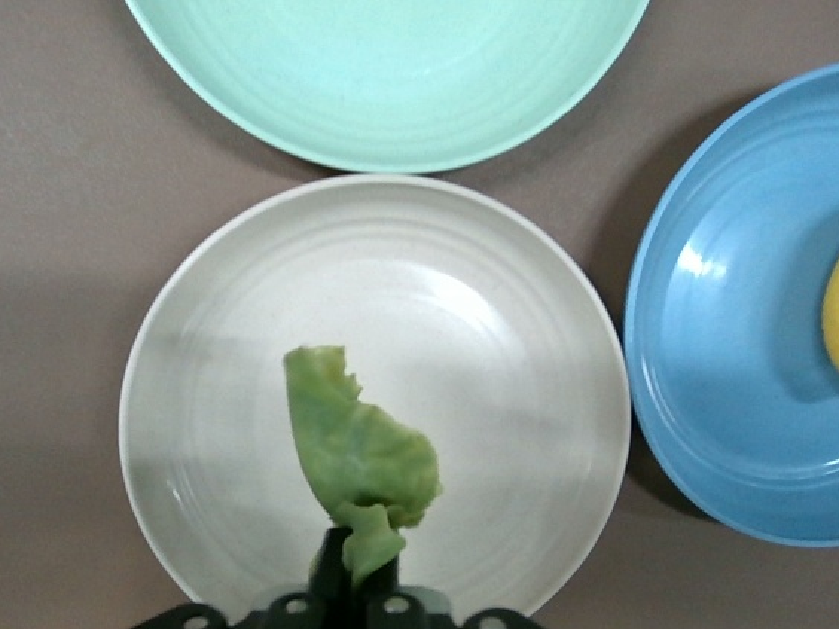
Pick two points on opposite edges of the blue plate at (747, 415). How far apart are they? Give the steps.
Physical size ~ 16.5 cm
Edges: (746, 107), (746, 533)
Apparent size = 533 - 107 = 426 px
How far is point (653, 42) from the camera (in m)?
0.229
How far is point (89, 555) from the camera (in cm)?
24.5
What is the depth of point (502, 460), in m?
0.242
